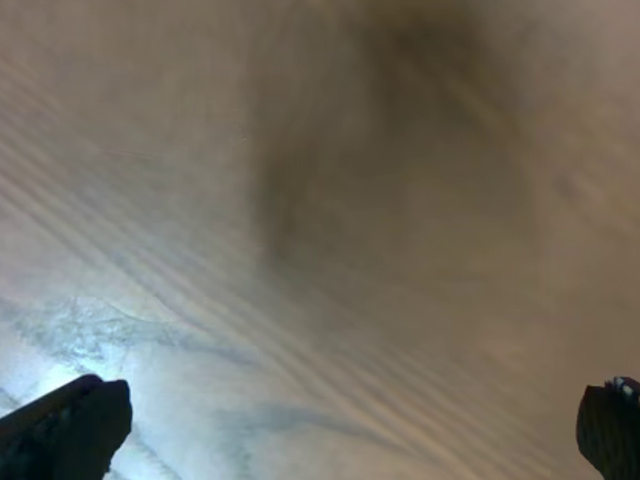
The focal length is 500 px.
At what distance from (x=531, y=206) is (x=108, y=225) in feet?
0.779

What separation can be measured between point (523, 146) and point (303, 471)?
8.91 inches

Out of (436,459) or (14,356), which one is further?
(436,459)

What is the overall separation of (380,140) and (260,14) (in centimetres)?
9.4

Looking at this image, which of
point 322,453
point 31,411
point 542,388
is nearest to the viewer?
point 31,411

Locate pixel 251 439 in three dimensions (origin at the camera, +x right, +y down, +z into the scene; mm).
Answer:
(-36, 105, 270)

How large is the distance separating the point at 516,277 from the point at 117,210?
22.5cm

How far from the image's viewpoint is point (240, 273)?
0.268 metres

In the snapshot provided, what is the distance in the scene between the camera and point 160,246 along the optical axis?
261 mm

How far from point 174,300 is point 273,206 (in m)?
0.070

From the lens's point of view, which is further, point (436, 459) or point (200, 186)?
point (436, 459)

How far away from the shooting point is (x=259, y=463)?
270 millimetres

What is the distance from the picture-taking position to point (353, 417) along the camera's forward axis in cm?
27.9

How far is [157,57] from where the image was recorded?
260mm

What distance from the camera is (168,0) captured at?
0.856 ft

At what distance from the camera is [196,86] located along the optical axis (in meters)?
0.264

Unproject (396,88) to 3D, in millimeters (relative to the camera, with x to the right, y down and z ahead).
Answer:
(44, -87, 281)

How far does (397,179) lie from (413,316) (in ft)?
0.258

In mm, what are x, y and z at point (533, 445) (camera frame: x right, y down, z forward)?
(130, 125, 296)

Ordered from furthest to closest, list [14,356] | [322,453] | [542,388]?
[542,388], [322,453], [14,356]

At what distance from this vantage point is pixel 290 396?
10.74 inches

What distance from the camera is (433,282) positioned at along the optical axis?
286mm

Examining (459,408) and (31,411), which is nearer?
(31,411)
